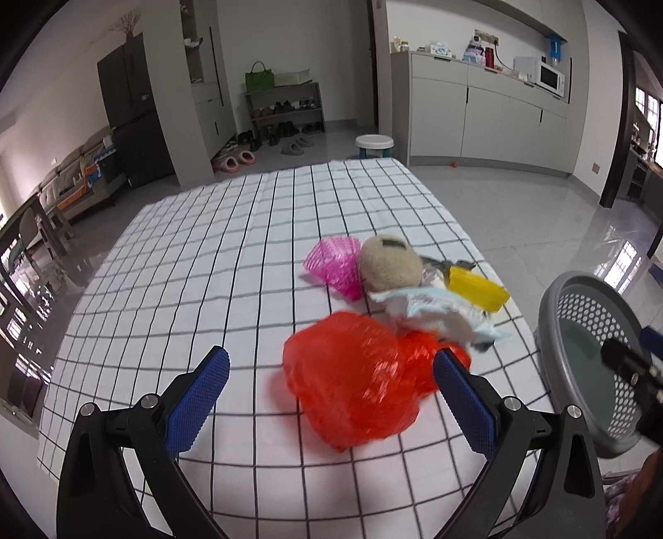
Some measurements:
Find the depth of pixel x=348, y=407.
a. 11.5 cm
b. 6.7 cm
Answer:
a
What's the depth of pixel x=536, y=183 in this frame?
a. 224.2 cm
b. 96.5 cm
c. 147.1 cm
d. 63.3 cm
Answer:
c
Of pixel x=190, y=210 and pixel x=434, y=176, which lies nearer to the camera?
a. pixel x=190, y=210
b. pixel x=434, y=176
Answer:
a
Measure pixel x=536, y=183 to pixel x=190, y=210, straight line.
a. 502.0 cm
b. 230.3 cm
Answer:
b
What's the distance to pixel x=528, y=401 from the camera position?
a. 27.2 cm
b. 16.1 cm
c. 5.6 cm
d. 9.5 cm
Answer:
b
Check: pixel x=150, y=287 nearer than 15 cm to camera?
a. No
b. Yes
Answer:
a
